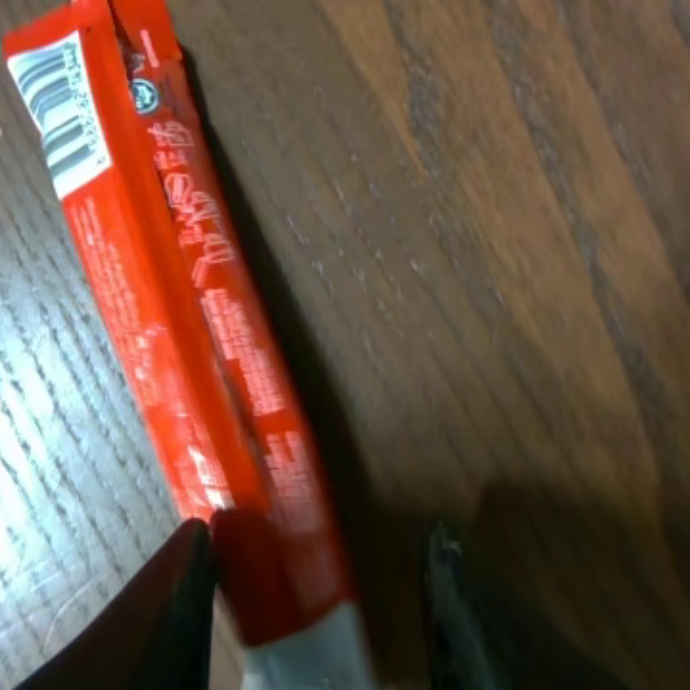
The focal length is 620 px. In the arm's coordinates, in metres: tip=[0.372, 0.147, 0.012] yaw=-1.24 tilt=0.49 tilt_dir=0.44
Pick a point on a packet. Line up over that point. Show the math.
Packet: pixel (92, 56)
Going straight down, the gripper lands at: (303, 562)
Offset right in the picture: about -0.040 m
Offset up in the picture: about 0.088 m
Picture right, in the arm's axes = (cos(yaw), sin(yaw)) = (cos(-1.24), sin(-1.24)) = (0.325, -0.946)
Picture up, in the arm's axes = (-sin(yaw), cos(yaw)) = (0.946, 0.325)
Move = offset right * picture right + offset up * picture up = -0.040 * (0.325, -0.946) + 0.088 * (0.946, 0.325) = (0.070, 0.066) m
New position = tip + move = (0.372, 0.147) + (0.070, 0.066) = (0.442, 0.213) m
Distance to move = sqrt(0.070^2 + 0.066^2) = 0.096 m
Lined up before moving (within 0.02 m)? 0.096 >= 0.02, so no
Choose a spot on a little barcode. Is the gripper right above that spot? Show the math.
Little barcode: pixel (46, 68)
Going straight down, the gripper lands at: (303, 562)
Offset right in the picture: about -0.049 m
Offset up in the picture: about 0.086 m
Picture right, in the arm's axes = (cos(yaw), sin(yaw)) = (cos(-1.24), sin(-1.24)) = (0.325, -0.946)
Picture up, in the arm's axes = (-sin(yaw), cos(yaw)) = (0.946, 0.325)
Move = offset right * picture right + offset up * picture up = -0.049 * (0.325, -0.946) + 0.086 * (0.946, 0.325) = (0.065, 0.074) m
New position = tip + move = (0.372, 0.147) + (0.065, 0.074) = (0.437, 0.221) m
Distance to move = sqrt(0.065^2 + 0.074^2) = 0.098 m
Lined up (within 0.02 m)? 0.098 >= 0.02, so no
